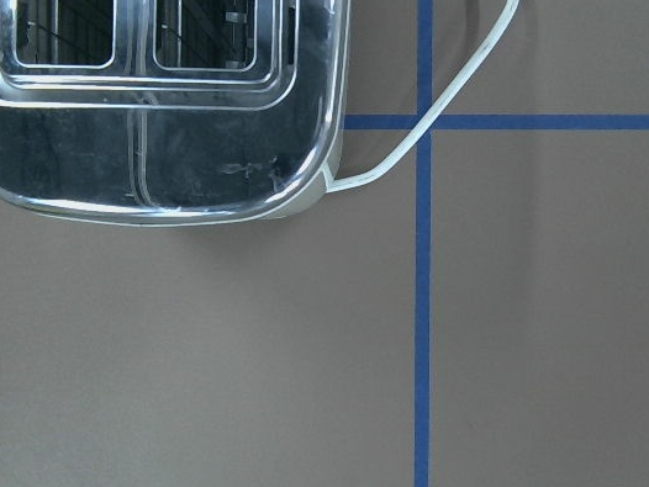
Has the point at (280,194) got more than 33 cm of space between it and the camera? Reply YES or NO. NO
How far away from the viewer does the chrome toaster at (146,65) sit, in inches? That's 8.3 in.
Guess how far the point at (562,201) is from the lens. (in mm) 385 mm, roughly.
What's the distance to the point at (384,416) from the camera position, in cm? That's 39.9 cm.
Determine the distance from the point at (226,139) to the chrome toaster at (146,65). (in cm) Straight line: 4.1 cm.
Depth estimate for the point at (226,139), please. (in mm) Close to 209 mm.
